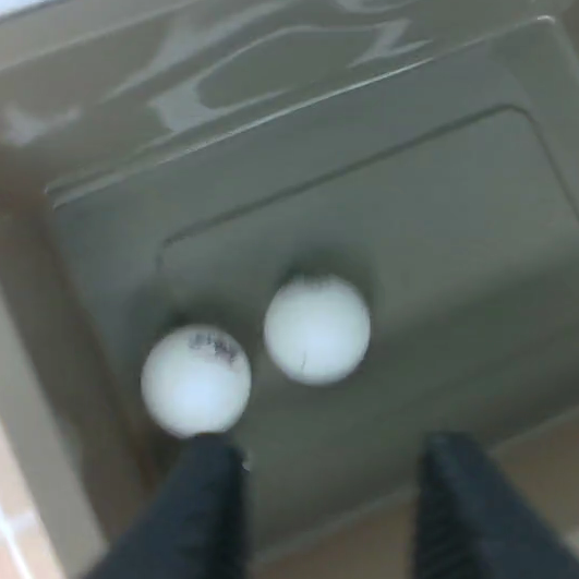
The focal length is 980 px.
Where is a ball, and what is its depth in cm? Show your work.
Position in the image: (196, 373)
Opposite edges: (141, 389), (249, 371)
Size in pixels = √((249 - 141)² + (389 - 371)²) = 109 px
True size ≈ 3.8 cm
Distance = focal length × true size / size in pixels = 980 × 3.8 / 109 = 34.2 cm
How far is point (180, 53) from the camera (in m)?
0.33
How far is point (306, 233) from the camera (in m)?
0.39
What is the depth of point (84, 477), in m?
0.28
